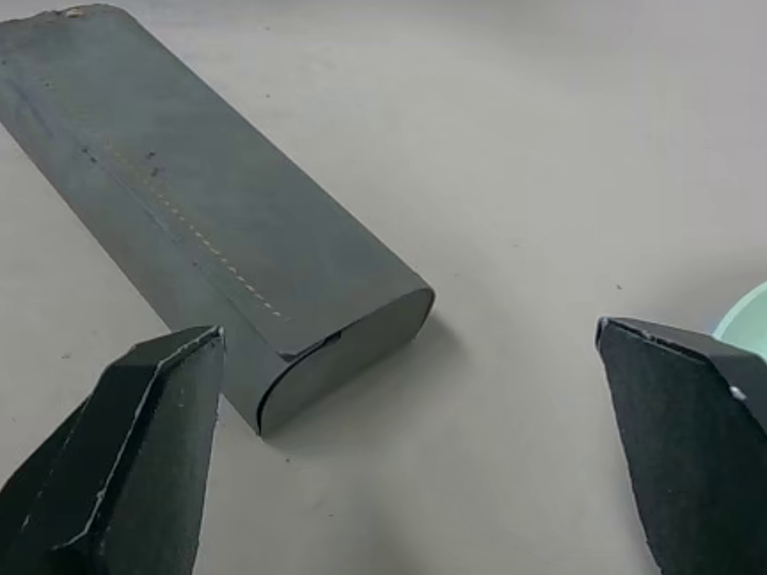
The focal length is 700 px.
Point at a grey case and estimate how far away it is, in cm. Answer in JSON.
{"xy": [228, 238], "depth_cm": 15.9}
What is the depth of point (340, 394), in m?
0.172
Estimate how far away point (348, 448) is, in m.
0.163
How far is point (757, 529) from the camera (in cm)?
6.6
